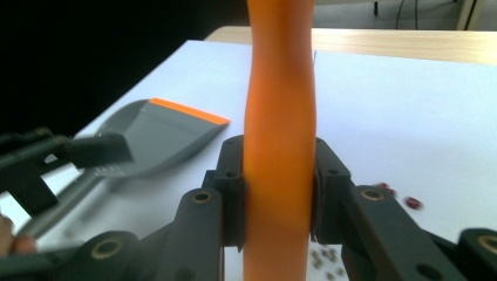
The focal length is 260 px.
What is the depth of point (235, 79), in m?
0.404
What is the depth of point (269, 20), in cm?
7.5
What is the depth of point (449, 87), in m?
0.267
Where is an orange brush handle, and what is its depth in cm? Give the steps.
Location: (280, 114)
Edges: (244, 140), (314, 140)
Span in pixels = 314 - 244 = 70 px
True span ≈ 2.2 cm
Distance = focal length × true span / span in pixels = 260 × 2.2 / 70 = 8.2 cm
